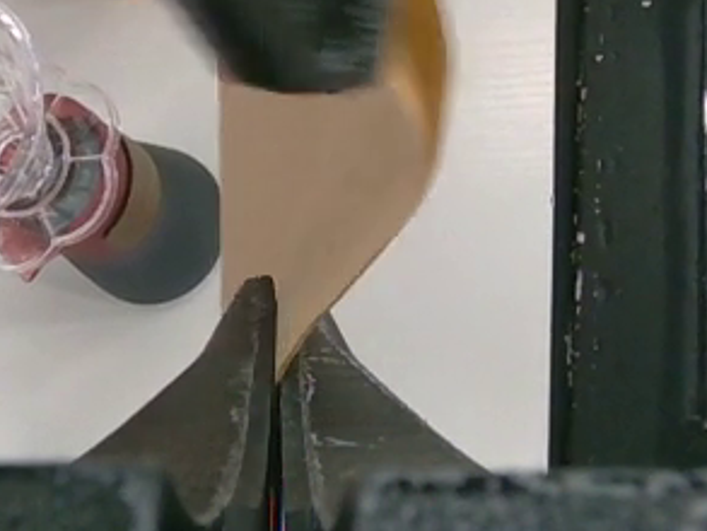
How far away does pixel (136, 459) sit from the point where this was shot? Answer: About 3.1in
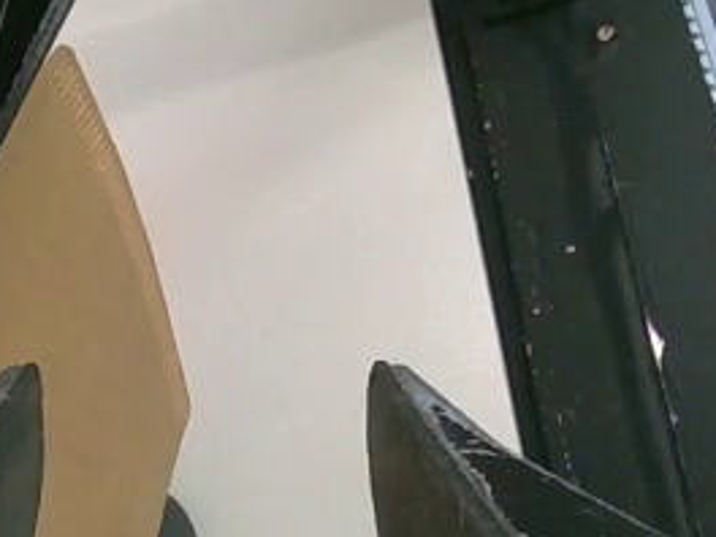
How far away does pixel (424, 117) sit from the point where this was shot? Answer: About 24.8in
